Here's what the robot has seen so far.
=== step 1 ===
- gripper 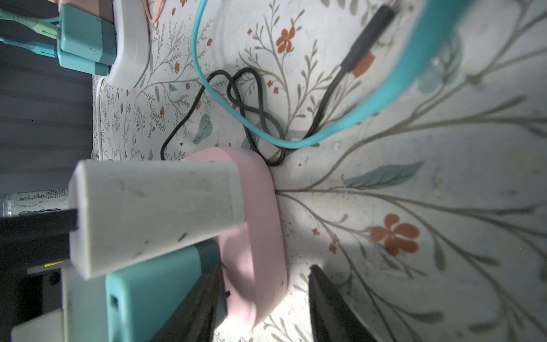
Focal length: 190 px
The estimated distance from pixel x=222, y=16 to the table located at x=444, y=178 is 166 mm.
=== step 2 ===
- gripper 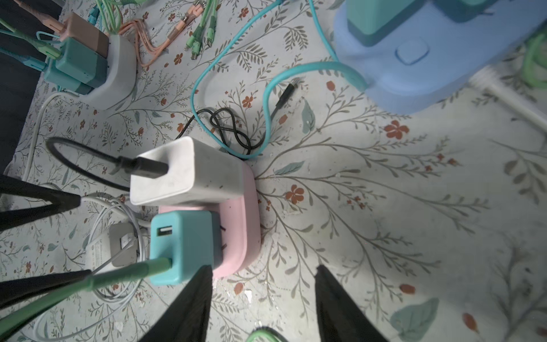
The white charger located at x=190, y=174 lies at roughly 107 mm from the camera.
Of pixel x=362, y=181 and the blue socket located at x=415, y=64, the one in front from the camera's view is the blue socket located at x=415, y=64.
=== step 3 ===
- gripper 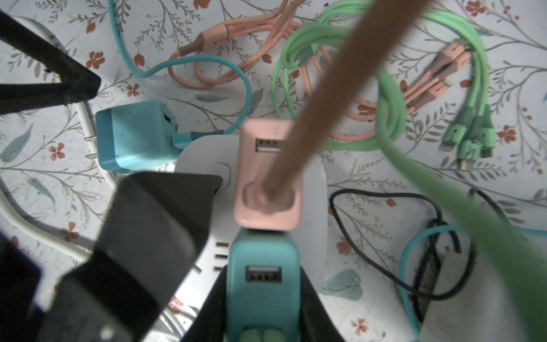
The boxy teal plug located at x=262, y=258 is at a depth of 68 mm.
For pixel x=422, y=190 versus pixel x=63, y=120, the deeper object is pixel x=63, y=120.
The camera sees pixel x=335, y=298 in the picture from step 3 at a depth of 135 mm.
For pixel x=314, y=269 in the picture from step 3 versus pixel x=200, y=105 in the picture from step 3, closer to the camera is pixel x=314, y=269 in the picture from step 3.
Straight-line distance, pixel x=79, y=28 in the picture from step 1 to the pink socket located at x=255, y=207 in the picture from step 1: 273 mm.
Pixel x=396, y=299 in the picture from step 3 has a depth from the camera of 134 mm.
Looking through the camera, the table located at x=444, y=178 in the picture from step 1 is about 68 mm away.
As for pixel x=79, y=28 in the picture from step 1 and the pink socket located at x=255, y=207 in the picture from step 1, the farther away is pixel x=79, y=28 in the picture from step 1.
